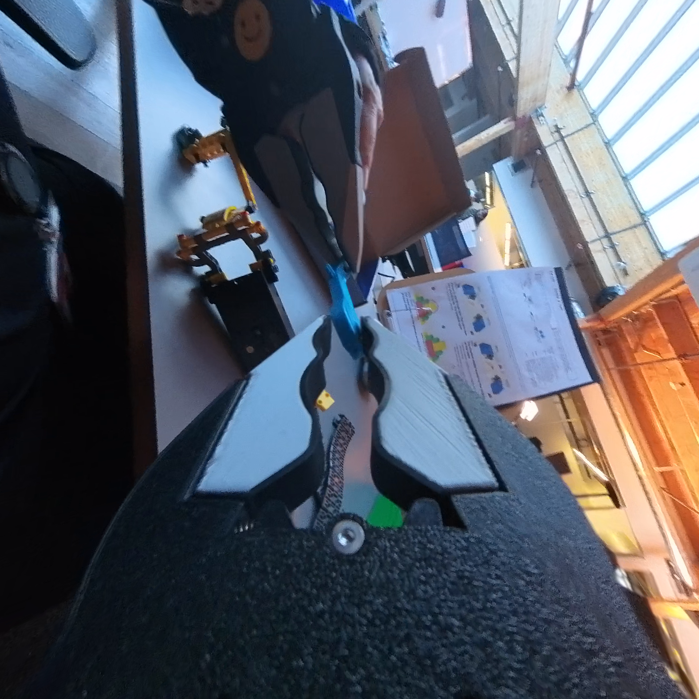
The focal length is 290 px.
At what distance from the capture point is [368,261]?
0.73 metres

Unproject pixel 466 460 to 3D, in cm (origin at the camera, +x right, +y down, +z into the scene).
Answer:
(2.8, 2.6, 7.0)

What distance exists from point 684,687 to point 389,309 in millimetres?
5902

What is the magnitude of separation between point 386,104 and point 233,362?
0.67 meters

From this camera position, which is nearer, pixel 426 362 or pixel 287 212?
pixel 426 362

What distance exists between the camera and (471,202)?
2.255 feet

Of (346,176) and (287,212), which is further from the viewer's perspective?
(287,212)

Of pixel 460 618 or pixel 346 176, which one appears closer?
pixel 460 618

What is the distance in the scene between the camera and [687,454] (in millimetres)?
4649

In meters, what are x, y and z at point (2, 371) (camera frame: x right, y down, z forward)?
(-0.230, 0.015, 0.194)

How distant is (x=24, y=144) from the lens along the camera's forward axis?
0.653ft

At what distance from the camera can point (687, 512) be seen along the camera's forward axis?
16.027 feet

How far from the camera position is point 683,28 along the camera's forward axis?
4068mm

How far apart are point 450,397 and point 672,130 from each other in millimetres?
7456

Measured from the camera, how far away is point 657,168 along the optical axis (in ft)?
15.95

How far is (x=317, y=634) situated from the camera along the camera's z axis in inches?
1.61

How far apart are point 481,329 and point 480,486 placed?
0.61m

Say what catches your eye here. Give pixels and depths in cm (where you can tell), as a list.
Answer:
- loose little yellow brick (324, 401)
- round smiley sticker (252, 28): 16.3 cm
- brown cardboard box (412, 162): 67.6 cm
